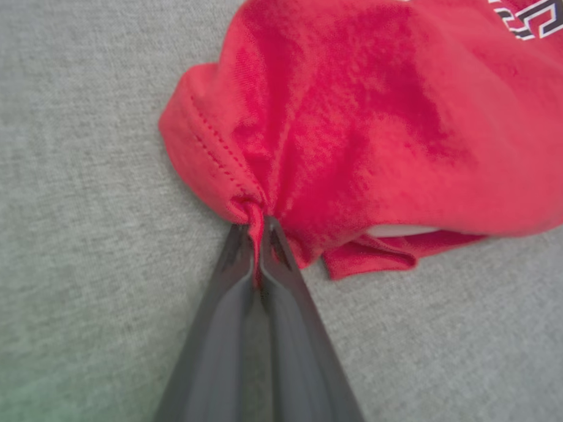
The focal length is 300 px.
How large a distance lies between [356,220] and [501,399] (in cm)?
8.0

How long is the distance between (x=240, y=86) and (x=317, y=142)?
28 millimetres

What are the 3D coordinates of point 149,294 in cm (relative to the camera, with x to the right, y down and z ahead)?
(-3.3, 2.1, 7.4)

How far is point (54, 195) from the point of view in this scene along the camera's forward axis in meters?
0.07

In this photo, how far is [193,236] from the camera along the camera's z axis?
82 millimetres

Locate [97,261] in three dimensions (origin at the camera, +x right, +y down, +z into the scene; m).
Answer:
(-0.046, 0.013, 0.072)

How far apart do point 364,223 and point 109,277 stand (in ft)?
0.22

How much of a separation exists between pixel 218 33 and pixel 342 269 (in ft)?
0.32

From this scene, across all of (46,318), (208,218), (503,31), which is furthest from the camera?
(503,31)

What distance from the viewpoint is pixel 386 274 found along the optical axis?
0.323 feet

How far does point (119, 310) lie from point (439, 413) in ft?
0.31

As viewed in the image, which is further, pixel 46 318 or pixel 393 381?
pixel 393 381

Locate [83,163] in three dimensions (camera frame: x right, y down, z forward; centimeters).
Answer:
(-5.5, -1.3, 7.9)

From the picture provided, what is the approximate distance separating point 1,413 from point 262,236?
0.07 m

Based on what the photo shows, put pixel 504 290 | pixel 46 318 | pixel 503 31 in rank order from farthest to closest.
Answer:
pixel 503 31
pixel 504 290
pixel 46 318

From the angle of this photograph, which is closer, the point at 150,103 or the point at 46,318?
the point at 46,318

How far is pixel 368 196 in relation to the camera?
0.08 meters

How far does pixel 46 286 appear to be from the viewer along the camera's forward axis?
6.7cm

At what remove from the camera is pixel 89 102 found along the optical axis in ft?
0.28

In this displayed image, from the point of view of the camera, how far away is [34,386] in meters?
0.06

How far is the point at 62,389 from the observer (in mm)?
62

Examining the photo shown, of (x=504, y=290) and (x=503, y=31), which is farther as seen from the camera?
(x=503, y=31)

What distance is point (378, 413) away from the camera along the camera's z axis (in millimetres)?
84
